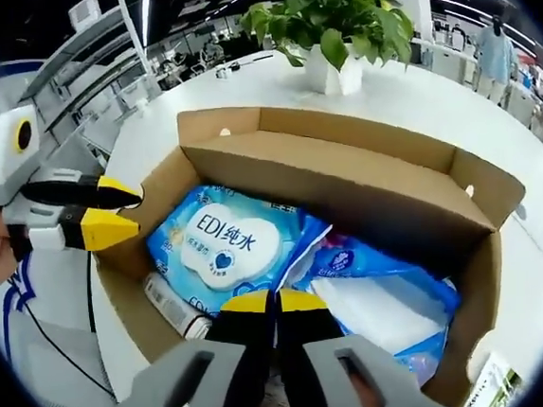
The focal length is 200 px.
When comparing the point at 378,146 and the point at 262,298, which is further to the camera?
the point at 378,146

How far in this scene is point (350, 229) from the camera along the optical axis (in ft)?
0.497

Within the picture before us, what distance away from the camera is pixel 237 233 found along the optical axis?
0.168m

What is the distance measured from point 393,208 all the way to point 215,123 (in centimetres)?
22.0

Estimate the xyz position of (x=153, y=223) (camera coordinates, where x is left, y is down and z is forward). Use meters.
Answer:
(0.128, 0.022, 0.191)

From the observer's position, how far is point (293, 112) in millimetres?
264

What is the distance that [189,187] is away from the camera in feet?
0.714

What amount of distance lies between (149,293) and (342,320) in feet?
0.593

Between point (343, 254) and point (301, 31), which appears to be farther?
point (301, 31)

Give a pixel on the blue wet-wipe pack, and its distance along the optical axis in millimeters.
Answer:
[223,251], 161 millimeters

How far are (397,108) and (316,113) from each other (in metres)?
0.221

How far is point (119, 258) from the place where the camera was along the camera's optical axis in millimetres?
156

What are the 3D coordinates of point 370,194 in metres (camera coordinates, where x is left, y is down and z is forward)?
(-0.062, -0.006, 0.115)

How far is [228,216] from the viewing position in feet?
0.607

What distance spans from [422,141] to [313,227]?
0.578 ft

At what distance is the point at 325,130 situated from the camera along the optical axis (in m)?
0.249

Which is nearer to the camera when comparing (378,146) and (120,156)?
(378,146)

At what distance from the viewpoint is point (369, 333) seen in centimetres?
11.8
